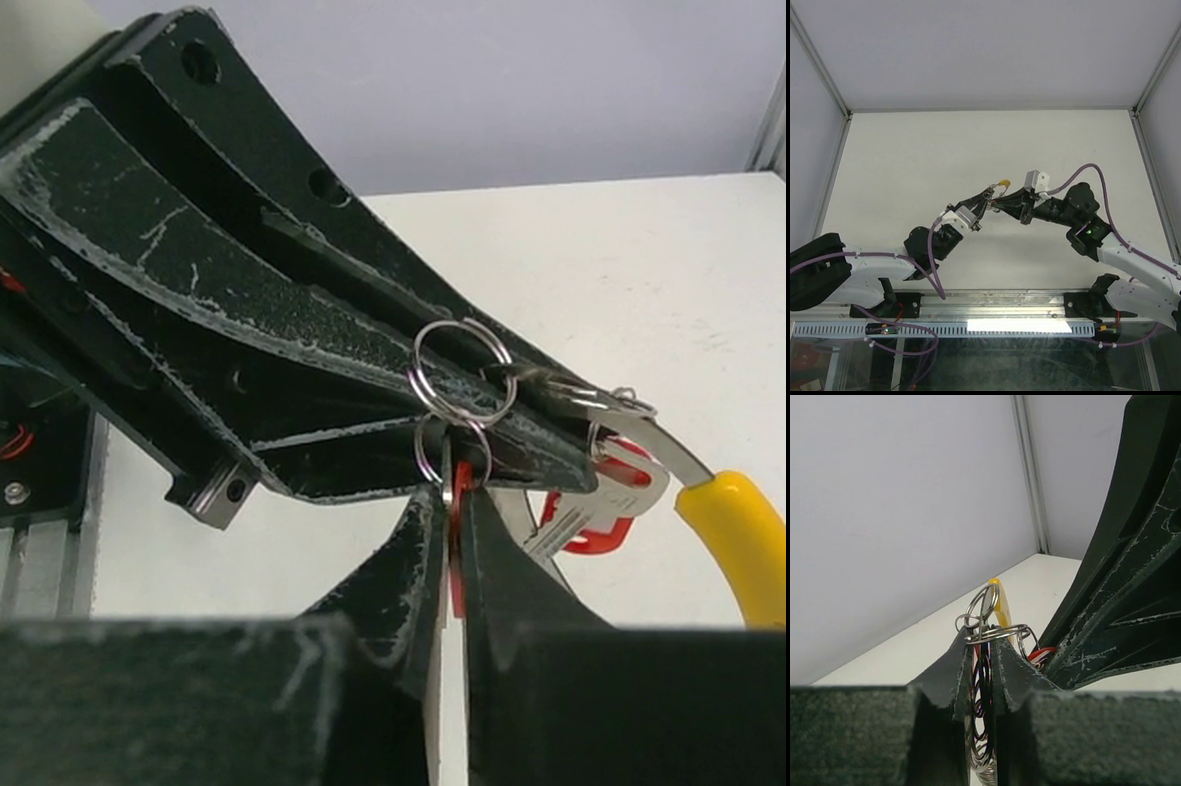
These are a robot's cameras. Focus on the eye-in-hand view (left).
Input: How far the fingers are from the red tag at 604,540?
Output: 3.8 centimetres
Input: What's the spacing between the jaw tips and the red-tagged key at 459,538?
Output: 3.3 centimetres
